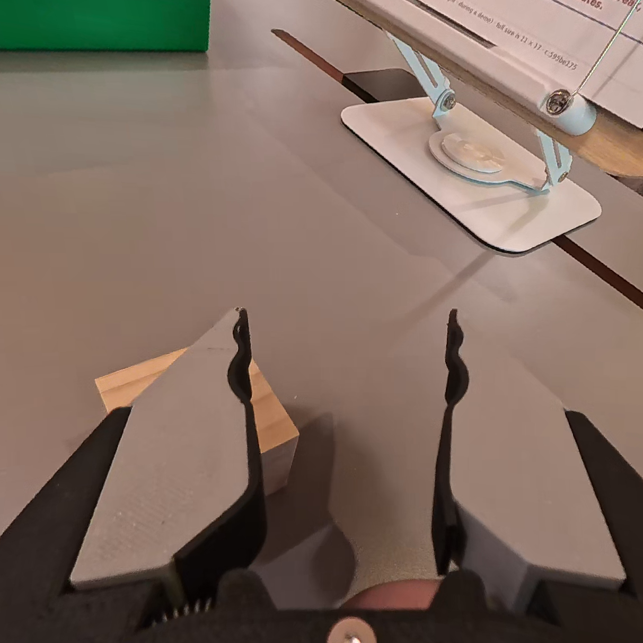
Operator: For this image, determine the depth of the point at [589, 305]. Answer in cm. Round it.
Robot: 30
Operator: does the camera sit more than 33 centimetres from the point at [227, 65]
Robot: Yes
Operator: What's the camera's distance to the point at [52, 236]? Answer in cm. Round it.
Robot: 26
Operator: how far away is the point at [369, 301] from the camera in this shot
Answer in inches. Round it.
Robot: 10
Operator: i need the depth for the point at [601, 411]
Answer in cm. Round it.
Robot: 23
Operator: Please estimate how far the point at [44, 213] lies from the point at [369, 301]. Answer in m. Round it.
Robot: 0.20
